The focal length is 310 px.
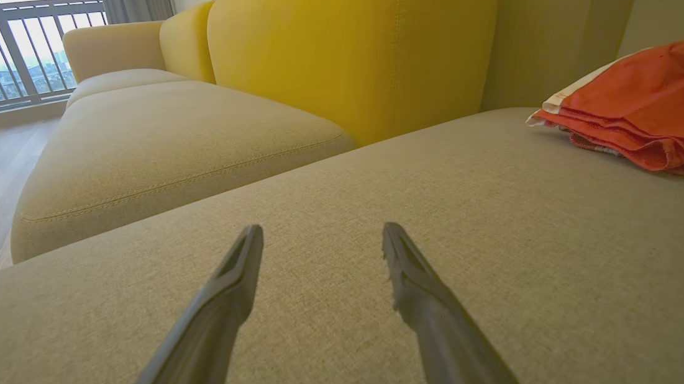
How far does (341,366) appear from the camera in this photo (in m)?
0.13

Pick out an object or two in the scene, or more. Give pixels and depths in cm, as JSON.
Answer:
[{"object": "yellow backrest", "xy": [351, 44], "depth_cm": 53.2}]

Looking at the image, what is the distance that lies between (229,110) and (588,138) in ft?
2.03

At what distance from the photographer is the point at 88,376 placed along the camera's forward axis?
0.13 meters

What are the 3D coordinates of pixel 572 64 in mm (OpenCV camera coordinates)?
(397, -221, 533)

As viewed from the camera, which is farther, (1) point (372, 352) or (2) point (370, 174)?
(2) point (370, 174)

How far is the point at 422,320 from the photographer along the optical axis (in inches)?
2.94

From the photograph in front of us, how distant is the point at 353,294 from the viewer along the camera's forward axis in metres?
0.17

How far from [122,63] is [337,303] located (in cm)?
219.9

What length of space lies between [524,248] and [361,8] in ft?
1.51

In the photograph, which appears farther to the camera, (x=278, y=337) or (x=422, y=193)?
(x=422, y=193)

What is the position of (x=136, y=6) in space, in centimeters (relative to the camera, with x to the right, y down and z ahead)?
(-155.7, -141.4, 211.0)

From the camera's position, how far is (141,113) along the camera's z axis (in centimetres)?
66.9

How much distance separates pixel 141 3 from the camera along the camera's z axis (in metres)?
2.12

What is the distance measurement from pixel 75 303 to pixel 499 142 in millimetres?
420

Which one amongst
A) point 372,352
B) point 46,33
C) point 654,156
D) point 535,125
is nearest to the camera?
point 372,352

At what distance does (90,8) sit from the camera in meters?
2.04

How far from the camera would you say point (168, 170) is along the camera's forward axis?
1.413 ft
